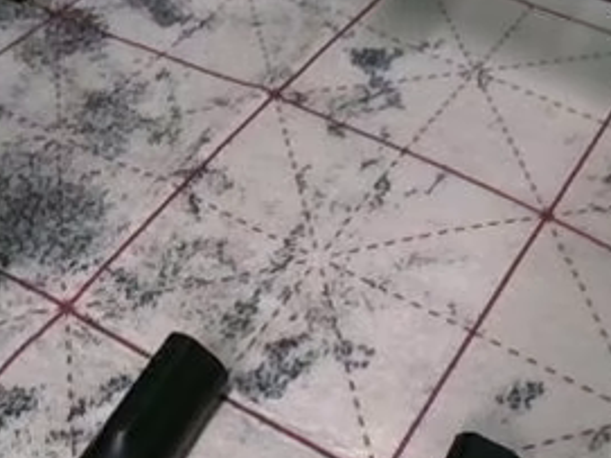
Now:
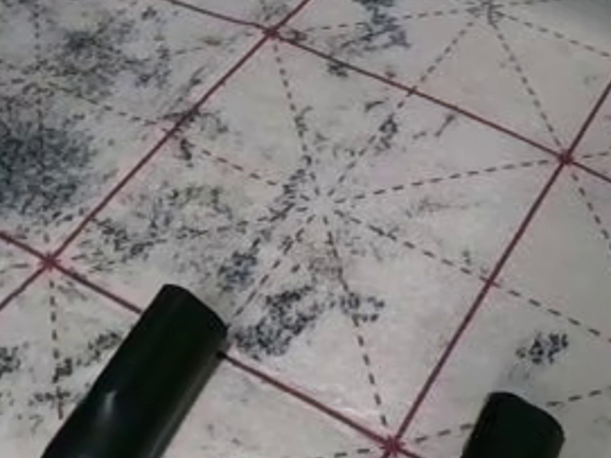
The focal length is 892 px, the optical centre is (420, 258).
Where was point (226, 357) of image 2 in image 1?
[227, 399]
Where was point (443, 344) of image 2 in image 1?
[428, 389]
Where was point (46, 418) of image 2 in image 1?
[60, 455]
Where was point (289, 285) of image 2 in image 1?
[287, 333]
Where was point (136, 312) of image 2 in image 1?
[145, 357]
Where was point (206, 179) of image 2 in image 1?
[212, 232]
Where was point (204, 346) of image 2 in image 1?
[206, 389]
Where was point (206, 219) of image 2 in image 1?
[211, 270]
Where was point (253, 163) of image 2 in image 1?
[256, 217]
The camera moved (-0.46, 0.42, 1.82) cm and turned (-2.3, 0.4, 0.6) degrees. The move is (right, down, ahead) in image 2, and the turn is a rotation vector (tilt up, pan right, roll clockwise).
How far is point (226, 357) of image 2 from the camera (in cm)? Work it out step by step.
In image 1: (227, 399)
Lens distortion: small
Without the rotation = (227, 399) rotated by (2.3, -0.4, -0.6) degrees = (223, 365)
Disparity in y = 365 - 357 = 8 px, too small to triangulate
Depth by eye ≈ 20.9 cm
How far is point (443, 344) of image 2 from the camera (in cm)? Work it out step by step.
In image 1: (428, 389)
Lens distortion: small
Without the rotation = (428, 389) rotated by (2.3, -0.4, -0.6) degrees = (423, 353)
Disparity in x = 423 - 443 = -20 px
Pixels from centre = 423 - 420 = 3 px
Depth = (focal length · move right - pixels from centre · move ahead) / disparity = (892 · (-0.46) - 3 · 1.82) / (-20) = (-410.32 - 5.46) / (-20) = -415.78 / (-20) = 20.8 cm
